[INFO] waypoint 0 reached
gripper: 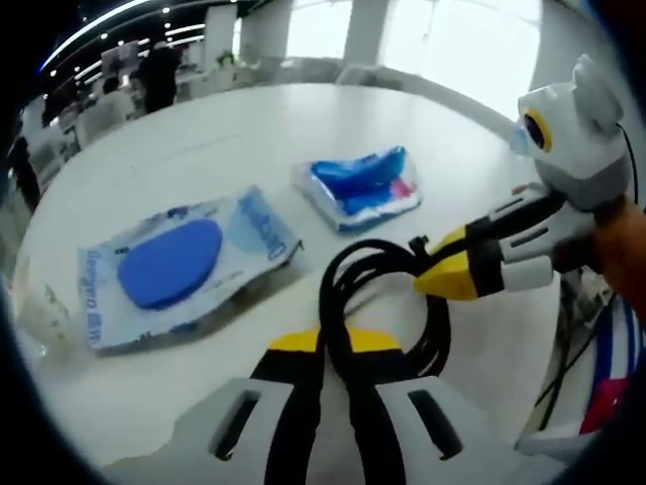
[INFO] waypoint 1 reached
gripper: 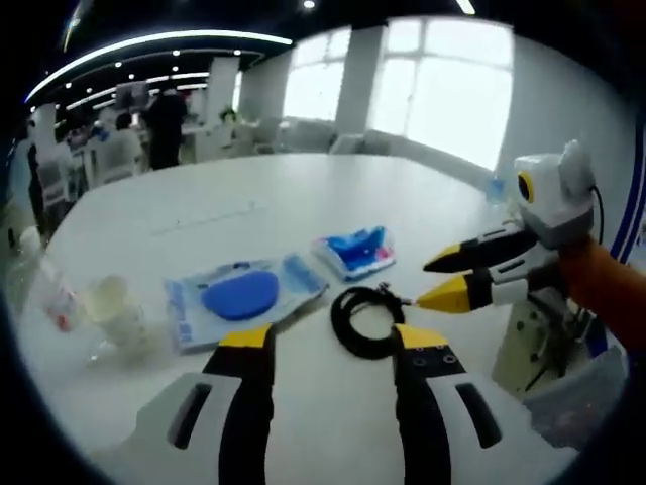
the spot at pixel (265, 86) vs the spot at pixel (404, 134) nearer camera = the spot at pixel (404, 134)
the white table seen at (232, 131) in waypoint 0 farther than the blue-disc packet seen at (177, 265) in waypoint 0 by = 8.2 in
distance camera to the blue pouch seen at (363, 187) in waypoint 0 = 8.9 in
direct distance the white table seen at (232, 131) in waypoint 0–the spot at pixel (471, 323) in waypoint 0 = 18.0 in
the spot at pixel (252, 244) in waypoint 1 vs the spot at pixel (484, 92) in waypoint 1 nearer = the spot at pixel (252, 244) in waypoint 1
